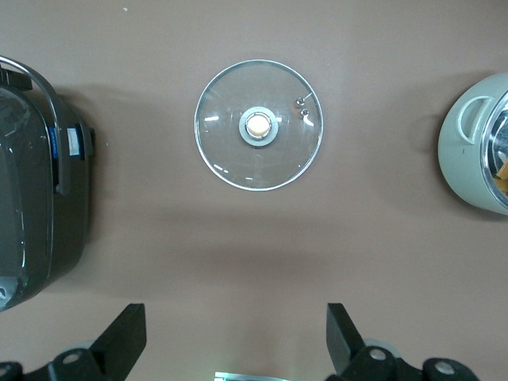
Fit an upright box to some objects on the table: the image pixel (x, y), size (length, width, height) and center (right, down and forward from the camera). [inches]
1. glass pot lid: [259, 124]; [9.2, 9.2, 2.3]; [0.3, -4.5, 21.7] in

